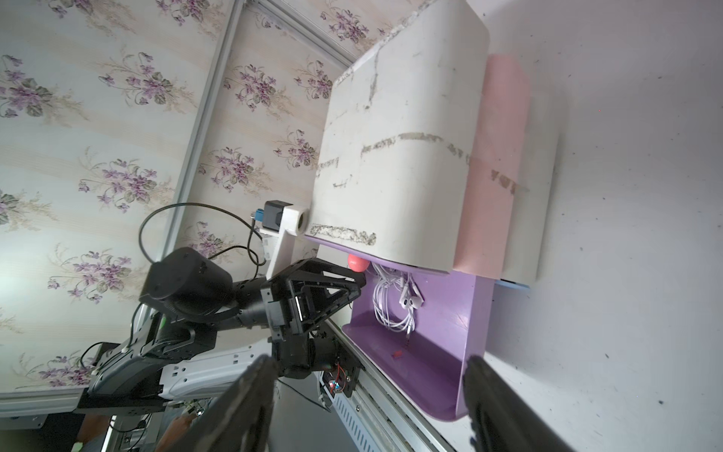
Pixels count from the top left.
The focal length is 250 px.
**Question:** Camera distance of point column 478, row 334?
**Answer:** Approximately 24.7 cm

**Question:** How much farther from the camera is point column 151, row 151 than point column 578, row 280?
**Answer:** Approximately 36.3 cm

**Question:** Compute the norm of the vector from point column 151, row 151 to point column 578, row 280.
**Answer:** Approximately 86.4 cm

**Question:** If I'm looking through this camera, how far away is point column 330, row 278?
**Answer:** Approximately 29.6 cm

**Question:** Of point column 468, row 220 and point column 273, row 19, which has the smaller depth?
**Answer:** Point column 468, row 220

